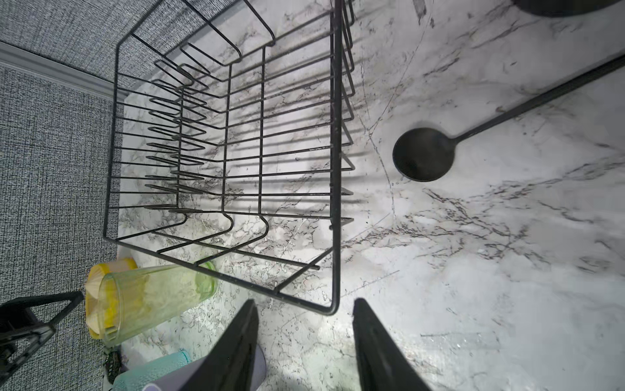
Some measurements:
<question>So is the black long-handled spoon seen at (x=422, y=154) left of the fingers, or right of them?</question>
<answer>right</answer>
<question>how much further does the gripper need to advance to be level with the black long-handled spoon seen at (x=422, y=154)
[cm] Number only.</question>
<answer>13.6</answer>
